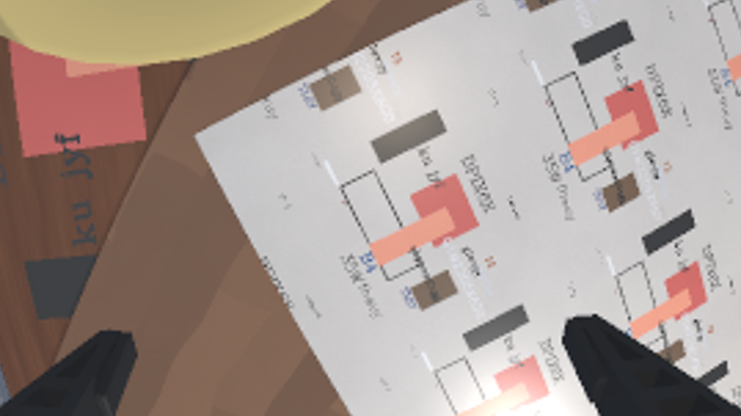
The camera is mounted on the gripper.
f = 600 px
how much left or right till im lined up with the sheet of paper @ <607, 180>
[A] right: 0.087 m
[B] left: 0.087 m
A
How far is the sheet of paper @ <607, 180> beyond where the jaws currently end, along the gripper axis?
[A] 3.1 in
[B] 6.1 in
A
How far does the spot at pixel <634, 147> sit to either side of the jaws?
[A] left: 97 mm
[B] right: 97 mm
B
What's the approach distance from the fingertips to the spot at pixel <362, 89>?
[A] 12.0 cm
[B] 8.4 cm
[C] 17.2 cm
B
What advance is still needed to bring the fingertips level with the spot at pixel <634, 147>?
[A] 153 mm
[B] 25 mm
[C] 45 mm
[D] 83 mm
D
